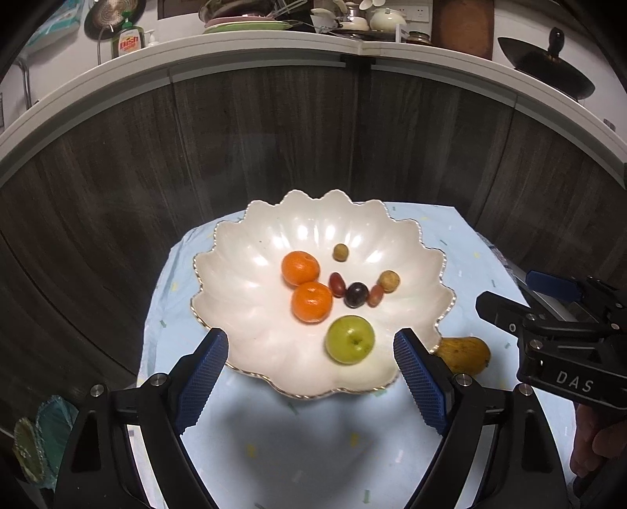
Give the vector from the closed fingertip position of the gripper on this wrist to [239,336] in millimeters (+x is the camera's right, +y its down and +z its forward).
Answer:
(-72, 36, 100)

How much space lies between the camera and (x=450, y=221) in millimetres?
403

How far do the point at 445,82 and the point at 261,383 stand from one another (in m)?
0.590

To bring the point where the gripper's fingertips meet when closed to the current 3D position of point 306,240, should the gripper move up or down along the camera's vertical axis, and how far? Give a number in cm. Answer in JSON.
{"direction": "up", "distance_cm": 7.1}

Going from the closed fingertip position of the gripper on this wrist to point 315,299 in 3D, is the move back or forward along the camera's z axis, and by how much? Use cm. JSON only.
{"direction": "forward", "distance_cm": 11.7}

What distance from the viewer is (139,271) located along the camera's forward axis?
398 mm

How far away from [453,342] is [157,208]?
0.493 metres

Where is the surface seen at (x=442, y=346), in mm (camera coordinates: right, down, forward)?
(141, 86, 220)

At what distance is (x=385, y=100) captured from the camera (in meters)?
0.449

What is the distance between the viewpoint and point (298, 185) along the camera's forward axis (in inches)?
22.32

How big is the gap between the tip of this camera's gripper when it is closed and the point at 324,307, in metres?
0.120

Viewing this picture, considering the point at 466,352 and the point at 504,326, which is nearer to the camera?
the point at 504,326

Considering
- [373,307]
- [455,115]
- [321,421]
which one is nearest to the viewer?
[321,421]

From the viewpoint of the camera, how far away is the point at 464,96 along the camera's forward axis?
30.6 cm

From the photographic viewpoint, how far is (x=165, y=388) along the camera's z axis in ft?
0.210

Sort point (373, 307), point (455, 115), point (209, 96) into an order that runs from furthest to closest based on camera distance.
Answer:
1. point (455, 115)
2. point (209, 96)
3. point (373, 307)

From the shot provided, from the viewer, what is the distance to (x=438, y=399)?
6.4cm

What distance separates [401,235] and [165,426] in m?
0.318

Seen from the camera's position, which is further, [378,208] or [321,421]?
[378,208]

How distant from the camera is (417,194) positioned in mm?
531

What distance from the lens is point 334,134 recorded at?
54.0 centimetres

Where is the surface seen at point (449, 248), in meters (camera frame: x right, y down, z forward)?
(0.236, -0.030, 0.358)

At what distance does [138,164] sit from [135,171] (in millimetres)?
13

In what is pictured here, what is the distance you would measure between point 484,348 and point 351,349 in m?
0.154

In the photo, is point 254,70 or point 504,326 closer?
point 504,326

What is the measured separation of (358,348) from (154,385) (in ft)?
0.581

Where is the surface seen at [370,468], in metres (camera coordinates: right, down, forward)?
(0.055, 0.187, 0.158)
